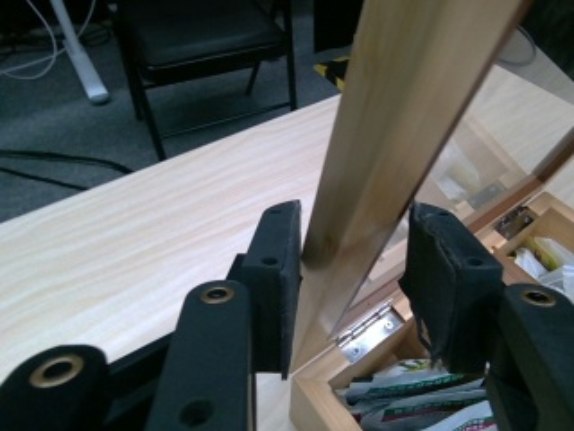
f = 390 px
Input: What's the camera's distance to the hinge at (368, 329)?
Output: 202 millimetres
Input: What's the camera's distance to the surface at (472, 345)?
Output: 75 millimetres
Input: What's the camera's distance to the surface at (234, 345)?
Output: 60 millimetres
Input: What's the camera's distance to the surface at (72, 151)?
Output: 1348 millimetres
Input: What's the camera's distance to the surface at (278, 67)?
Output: 1699 millimetres
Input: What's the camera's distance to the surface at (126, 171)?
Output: 1283 millimetres
